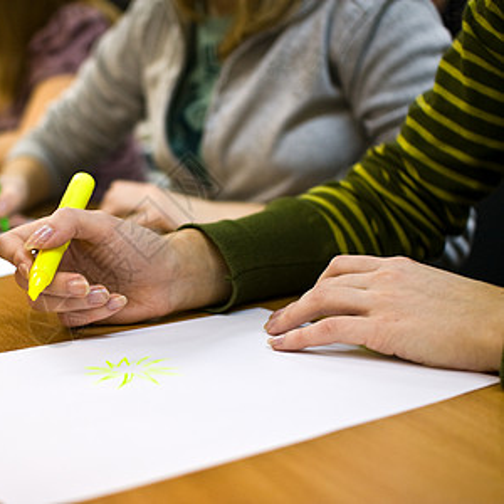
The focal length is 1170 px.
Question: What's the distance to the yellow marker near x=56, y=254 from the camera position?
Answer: It's about 96.3 centimetres away.

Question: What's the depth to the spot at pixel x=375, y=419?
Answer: I'd estimate 83.7 centimetres.

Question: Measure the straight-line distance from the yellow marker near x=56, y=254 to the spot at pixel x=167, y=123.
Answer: About 58.0 centimetres.

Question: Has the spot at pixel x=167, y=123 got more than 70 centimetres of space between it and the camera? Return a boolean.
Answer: True

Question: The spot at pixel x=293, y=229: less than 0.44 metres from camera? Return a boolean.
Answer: False

